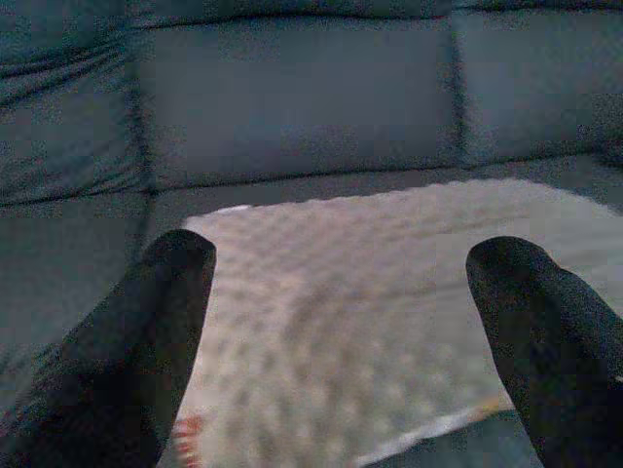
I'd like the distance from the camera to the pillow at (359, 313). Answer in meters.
The depth is 0.255 meters.
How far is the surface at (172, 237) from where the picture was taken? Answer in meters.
Around 0.097 meters.
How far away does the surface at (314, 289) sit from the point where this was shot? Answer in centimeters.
Maybe 27.2 centimeters.
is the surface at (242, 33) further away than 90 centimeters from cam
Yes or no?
No.
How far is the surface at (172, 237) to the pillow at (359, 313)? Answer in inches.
The distance is about 7.0 inches.
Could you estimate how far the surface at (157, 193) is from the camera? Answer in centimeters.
Its depth is about 59.8 centimeters.
